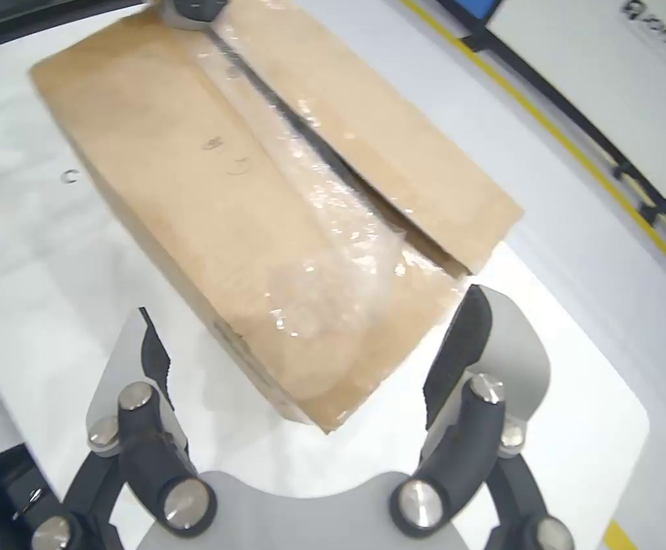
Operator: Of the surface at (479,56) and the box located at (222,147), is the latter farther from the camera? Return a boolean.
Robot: false
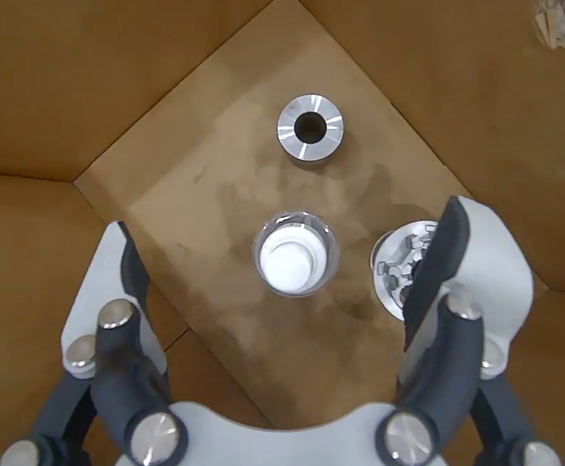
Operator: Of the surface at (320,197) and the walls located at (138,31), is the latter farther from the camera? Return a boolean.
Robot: false
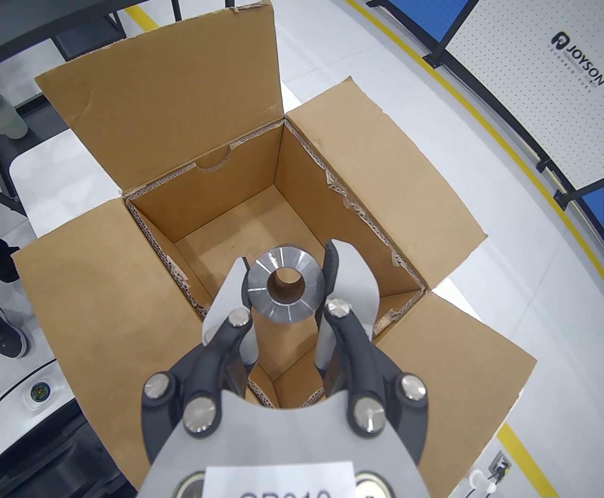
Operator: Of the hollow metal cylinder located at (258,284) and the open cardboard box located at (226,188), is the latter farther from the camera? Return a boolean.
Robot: true
